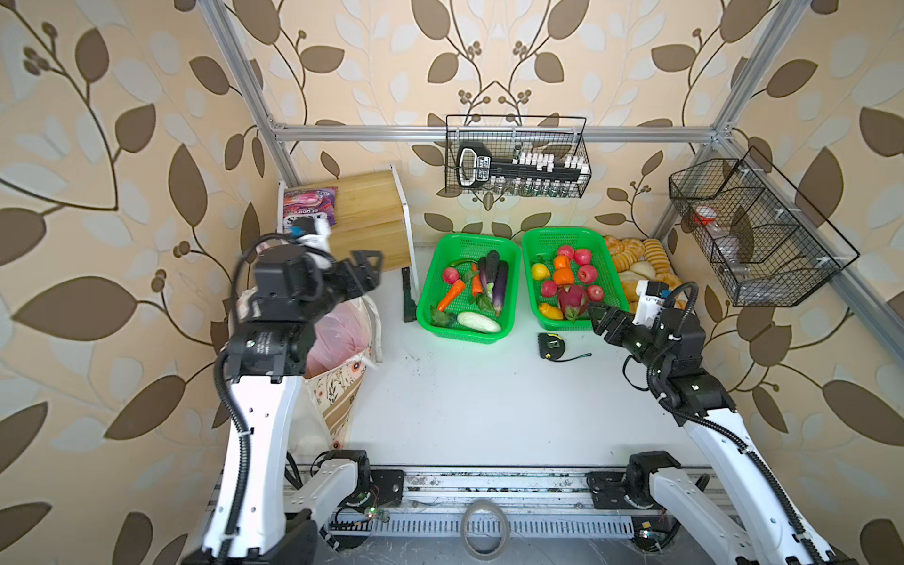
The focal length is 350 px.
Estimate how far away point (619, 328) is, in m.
0.66
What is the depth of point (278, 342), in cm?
40.2
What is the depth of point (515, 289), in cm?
99.0
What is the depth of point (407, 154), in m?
1.00
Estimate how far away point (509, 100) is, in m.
0.88
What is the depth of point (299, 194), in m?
0.84
